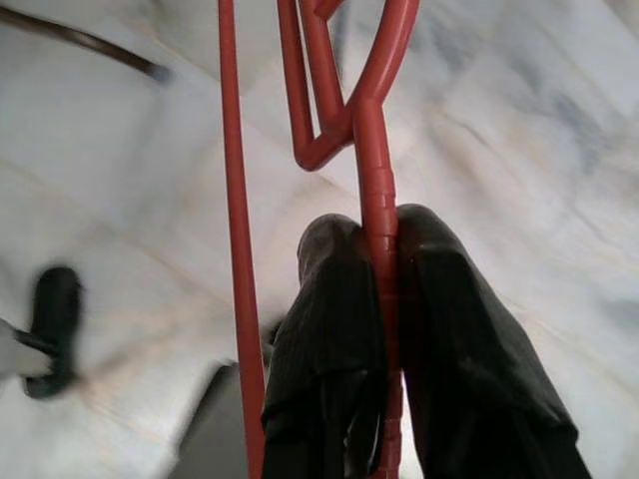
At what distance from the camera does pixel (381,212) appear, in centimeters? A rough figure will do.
8 cm
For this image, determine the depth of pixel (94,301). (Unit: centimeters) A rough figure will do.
58 cm
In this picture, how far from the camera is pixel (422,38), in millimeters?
695 mm
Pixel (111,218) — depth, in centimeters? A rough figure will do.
59 cm
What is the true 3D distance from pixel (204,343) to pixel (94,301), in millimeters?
170 mm
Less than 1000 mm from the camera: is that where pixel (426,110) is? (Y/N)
Y
